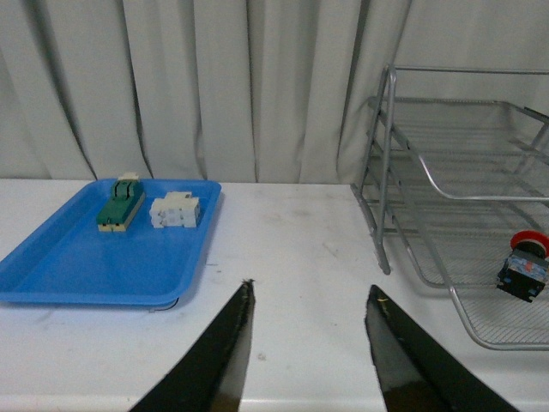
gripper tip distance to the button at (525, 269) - 33.8 centimetres
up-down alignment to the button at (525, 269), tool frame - 14.9 centimetres down
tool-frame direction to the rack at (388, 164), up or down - down
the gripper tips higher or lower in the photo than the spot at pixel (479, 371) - higher
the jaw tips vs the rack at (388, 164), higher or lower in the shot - lower
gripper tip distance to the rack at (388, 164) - 42.9 centimetres
